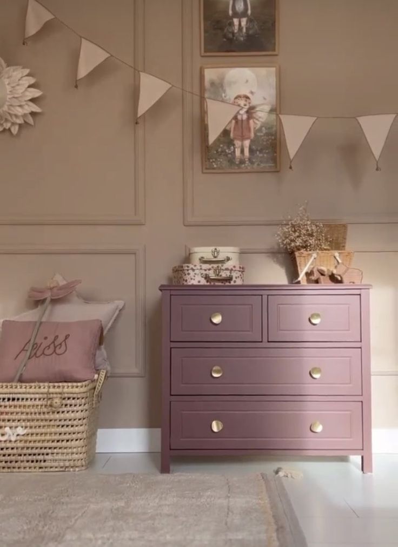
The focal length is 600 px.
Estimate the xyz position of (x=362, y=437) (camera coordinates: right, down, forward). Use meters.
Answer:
(0.71, 0.72, 2.60)

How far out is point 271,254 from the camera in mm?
3141

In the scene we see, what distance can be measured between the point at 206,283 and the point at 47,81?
1427 mm

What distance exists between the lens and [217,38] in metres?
3.19

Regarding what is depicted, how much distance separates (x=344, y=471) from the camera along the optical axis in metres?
2.66

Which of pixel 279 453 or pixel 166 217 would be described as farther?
pixel 166 217

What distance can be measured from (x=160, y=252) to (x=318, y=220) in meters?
0.85

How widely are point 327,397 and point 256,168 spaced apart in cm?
126

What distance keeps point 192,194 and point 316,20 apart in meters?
1.14

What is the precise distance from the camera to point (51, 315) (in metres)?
3.02

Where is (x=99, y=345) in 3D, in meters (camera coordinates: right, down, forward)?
(-0.48, 0.35, 2.91)

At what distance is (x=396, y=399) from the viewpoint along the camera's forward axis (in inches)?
121

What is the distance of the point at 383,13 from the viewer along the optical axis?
316 centimetres

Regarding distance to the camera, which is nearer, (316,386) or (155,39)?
(316,386)

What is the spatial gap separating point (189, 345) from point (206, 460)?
24.3 inches

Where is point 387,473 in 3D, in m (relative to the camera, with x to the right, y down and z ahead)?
(0.83, 0.88, 2.62)

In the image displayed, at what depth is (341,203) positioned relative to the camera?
3.14 meters

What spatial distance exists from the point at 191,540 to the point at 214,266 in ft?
4.48

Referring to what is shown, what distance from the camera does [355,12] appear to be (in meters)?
3.17

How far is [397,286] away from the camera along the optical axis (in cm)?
311

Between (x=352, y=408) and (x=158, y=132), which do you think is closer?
(x=352, y=408)

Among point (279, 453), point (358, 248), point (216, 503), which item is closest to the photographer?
point (216, 503)

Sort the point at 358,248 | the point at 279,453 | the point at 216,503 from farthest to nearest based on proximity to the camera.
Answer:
the point at 358,248 > the point at 279,453 > the point at 216,503
